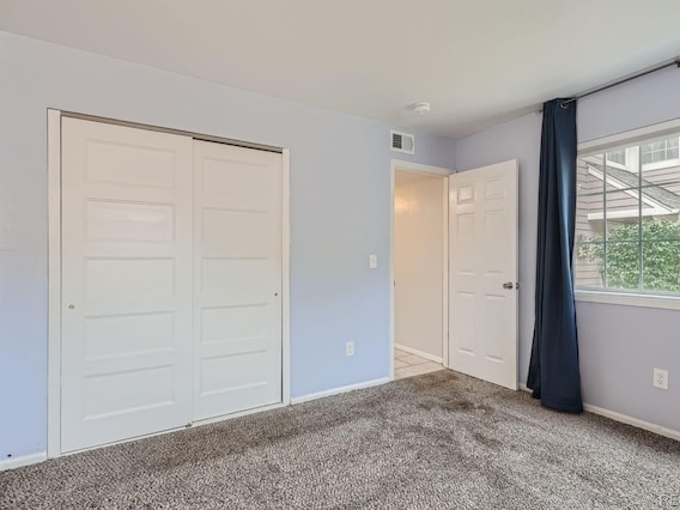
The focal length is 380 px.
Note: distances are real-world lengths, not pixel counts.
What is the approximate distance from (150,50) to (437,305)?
335 cm

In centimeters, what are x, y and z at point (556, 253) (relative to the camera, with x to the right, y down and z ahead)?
(169, -1, 293)

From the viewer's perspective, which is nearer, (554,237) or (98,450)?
(98,450)

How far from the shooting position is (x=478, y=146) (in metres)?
3.73

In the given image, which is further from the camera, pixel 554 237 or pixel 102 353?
pixel 554 237

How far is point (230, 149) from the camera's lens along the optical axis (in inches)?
111

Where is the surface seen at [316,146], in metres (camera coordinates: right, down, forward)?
(-0.19, -0.89, 3.14)

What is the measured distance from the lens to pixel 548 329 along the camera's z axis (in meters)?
2.95

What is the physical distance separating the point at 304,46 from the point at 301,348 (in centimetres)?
214

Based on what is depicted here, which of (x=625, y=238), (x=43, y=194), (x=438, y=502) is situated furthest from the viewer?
(x=625, y=238)

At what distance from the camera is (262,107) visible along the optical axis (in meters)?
2.92

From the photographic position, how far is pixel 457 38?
211cm

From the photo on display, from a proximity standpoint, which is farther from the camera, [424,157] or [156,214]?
[424,157]

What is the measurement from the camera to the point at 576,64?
2378 millimetres

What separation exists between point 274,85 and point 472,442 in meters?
2.72

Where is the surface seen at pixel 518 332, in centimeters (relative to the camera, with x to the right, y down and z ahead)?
(159, 68, 335)

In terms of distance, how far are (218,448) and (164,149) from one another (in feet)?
6.33

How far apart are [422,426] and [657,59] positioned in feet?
9.11

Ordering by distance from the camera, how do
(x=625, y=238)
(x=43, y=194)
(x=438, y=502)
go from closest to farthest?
(x=438, y=502), (x=43, y=194), (x=625, y=238)

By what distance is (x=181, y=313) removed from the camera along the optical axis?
263 centimetres

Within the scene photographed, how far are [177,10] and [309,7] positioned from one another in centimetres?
66

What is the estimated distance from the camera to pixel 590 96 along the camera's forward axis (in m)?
2.80

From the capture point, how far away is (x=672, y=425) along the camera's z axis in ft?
7.73
